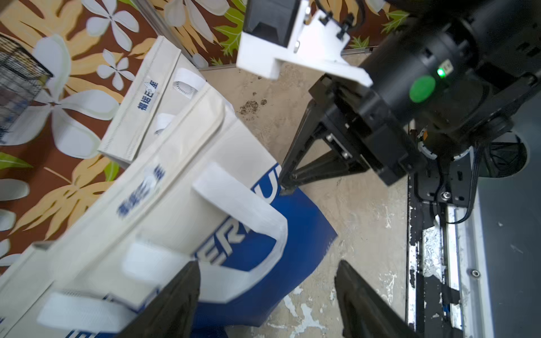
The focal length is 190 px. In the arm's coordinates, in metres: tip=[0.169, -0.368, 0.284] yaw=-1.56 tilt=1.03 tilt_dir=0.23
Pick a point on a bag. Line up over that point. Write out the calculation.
Bag: pixel (203, 175)
Spot straight below the gripper: (325, 279)
Offset right in the picture ≈ -0.057 m
Offset up in the picture ≈ 0.066 m
Picture right, in the arm's axes = (cos(yaw), sin(yaw)) = (cos(-1.56), sin(-1.56)) = (0.011, -1.000)
Picture up, in the arm's axes = (-sin(yaw), cos(yaw)) = (1.000, 0.011)
Move = offset right · picture right + offset up · picture up = -0.057 · (0.011, -1.000) + 0.066 · (1.000, 0.011) = (0.065, 0.058) m
New position = tip + move = (0.169, -0.368) + (0.065, 0.058) = (0.234, -0.310) m
Length of the move = √(0.065² + 0.058²) = 0.087 m
Lined up already (within 0.02 m)? 0.087 ≥ 0.02, so no
